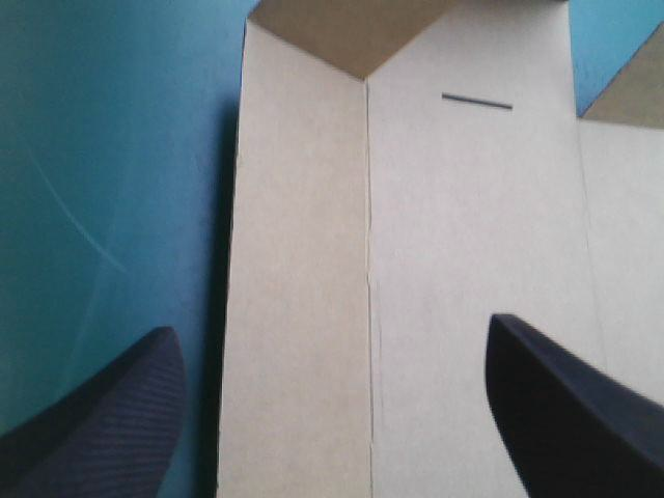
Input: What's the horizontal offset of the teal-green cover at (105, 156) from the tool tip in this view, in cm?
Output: 12.1 centimeters to the left.
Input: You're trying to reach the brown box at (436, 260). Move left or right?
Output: Right.
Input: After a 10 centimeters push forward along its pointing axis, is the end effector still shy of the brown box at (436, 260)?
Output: Yes.
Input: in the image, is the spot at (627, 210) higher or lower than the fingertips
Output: Higher.
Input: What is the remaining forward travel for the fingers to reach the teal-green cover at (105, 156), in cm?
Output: 17.6 centimeters.
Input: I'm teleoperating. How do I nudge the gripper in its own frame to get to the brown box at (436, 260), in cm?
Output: 7.1 centimeters to the right / 7.0 centimeters down / 20.4 centimeters forward.
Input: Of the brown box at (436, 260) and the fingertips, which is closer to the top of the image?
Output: The brown box at (436, 260).
